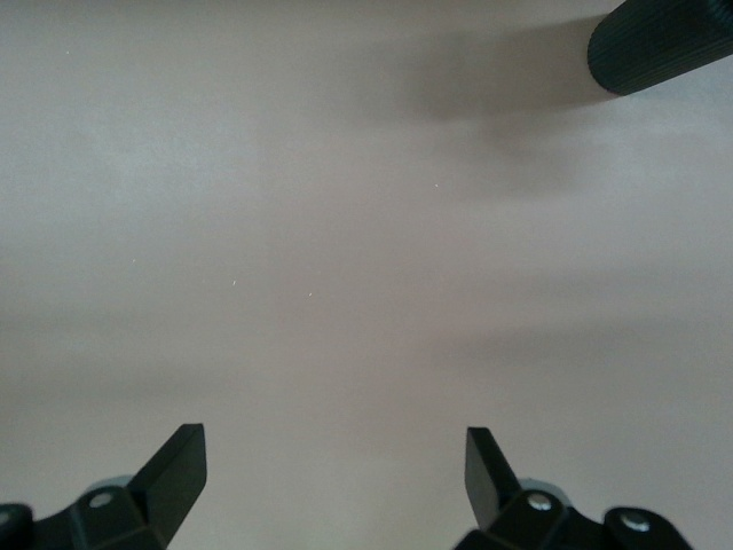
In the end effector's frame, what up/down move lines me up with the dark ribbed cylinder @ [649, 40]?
up 24.3 cm
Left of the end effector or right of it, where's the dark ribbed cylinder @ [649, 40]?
right
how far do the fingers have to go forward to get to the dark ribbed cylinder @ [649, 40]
25.8 cm
